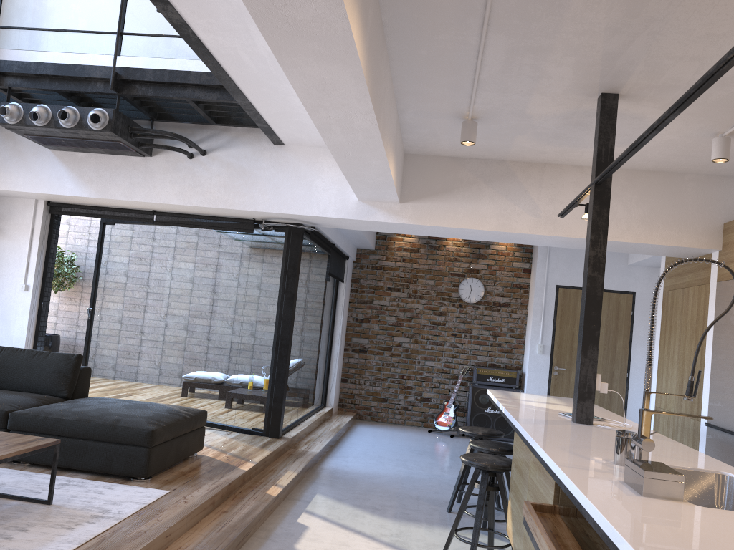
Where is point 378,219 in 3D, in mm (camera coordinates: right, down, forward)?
(103, -567, 5513)

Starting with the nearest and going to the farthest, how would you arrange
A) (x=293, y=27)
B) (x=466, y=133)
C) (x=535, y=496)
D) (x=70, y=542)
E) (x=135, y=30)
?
1. (x=293, y=27)
2. (x=535, y=496)
3. (x=70, y=542)
4. (x=466, y=133)
5. (x=135, y=30)

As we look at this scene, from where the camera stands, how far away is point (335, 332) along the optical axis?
28.4 feet

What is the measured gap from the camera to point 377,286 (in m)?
9.08

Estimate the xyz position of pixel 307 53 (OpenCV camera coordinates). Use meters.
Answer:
(-0.24, -0.94, 2.59)

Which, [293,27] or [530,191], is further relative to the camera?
[530,191]

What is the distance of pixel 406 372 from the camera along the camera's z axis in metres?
8.95

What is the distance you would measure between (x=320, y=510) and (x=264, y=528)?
22.9 inches

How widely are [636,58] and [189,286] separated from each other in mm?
4756

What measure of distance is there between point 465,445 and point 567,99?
5.00 meters

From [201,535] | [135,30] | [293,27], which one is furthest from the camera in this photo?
[135,30]

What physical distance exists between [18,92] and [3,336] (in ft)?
7.79

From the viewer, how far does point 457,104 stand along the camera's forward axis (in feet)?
13.9

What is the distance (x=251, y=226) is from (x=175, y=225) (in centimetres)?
76

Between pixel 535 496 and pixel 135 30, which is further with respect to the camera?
pixel 135 30

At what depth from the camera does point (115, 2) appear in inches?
201

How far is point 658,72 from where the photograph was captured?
344 centimetres

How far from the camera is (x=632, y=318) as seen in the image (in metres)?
8.24

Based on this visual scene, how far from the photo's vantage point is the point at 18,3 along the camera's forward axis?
17.1 feet

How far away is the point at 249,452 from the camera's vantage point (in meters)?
5.24

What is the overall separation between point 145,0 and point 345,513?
4268 mm

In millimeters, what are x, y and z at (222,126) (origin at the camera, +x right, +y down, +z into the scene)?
(-1301, -1428, 5726)

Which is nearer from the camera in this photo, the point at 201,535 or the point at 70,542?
the point at 70,542
